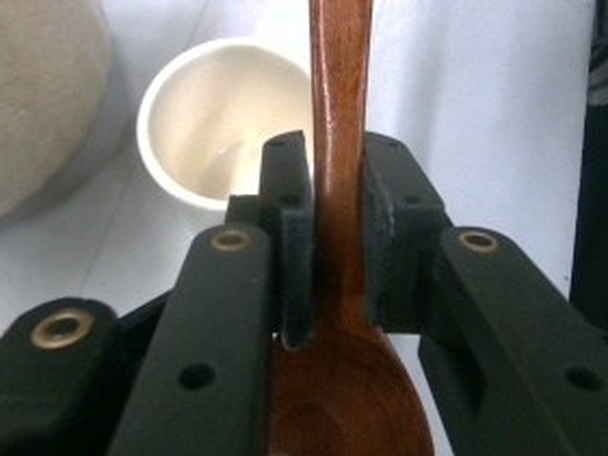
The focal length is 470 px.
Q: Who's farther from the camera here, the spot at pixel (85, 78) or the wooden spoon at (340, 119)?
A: Probably the spot at pixel (85, 78).
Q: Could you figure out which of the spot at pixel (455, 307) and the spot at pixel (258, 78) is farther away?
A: Looks like the spot at pixel (258, 78).
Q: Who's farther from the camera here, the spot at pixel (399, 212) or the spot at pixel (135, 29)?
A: The spot at pixel (135, 29) sits farther back.
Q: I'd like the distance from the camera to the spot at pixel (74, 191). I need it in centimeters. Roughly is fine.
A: I'd estimate 21 centimetres.
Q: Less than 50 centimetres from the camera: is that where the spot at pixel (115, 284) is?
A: Yes.
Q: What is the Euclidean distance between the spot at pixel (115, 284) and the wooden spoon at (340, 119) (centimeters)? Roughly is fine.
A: The distance is about 15 centimetres.
